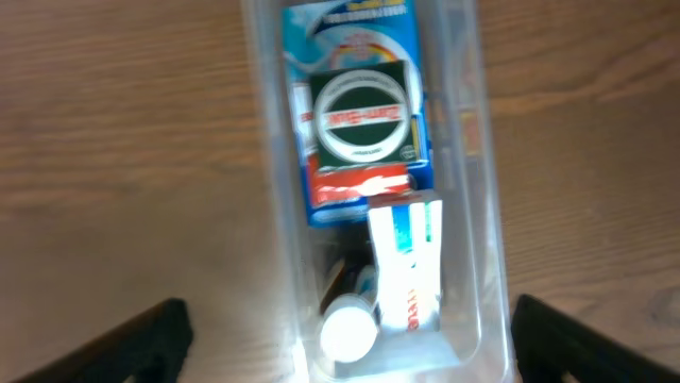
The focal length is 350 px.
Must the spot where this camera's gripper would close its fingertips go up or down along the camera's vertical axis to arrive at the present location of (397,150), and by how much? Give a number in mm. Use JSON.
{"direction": "up", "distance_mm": 59}

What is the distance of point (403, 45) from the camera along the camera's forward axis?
0.866 feet

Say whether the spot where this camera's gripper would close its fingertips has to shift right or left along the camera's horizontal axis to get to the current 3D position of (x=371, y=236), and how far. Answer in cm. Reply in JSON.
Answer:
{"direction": "right", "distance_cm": 2.0}

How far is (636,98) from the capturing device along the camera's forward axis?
0.306 metres

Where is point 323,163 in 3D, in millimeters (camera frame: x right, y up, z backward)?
(-12, 18, -212)

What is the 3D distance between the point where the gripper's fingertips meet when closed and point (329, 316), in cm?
9.9

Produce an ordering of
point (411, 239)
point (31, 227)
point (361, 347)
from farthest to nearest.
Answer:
point (31, 227)
point (411, 239)
point (361, 347)

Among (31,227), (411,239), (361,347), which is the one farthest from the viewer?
(31,227)

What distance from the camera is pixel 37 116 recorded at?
0.956 ft

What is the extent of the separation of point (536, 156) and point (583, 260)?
0.105m

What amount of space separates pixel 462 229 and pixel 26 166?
38.3 cm

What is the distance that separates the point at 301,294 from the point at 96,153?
21.5cm

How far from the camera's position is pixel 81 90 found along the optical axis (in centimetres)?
29.2

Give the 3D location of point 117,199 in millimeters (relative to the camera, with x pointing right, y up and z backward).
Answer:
(-196, -6, -297)

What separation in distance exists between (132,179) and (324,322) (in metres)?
0.219

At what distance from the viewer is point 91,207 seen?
0.972 ft

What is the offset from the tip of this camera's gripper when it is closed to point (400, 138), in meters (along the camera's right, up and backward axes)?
(0.035, 0.066, -0.114)

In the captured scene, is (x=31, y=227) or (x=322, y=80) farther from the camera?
(x=31, y=227)

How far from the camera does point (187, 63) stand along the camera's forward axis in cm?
29.4

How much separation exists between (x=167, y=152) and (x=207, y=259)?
0.098m

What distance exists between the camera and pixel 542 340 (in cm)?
6.8

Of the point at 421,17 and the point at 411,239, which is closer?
the point at 411,239

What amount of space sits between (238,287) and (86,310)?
0.135m

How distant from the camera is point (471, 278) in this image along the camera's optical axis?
0.308 meters

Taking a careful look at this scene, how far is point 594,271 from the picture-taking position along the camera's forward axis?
31.2 cm

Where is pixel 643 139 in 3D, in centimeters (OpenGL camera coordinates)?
(27.0, 4.7, -30.8)

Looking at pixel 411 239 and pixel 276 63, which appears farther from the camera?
pixel 276 63
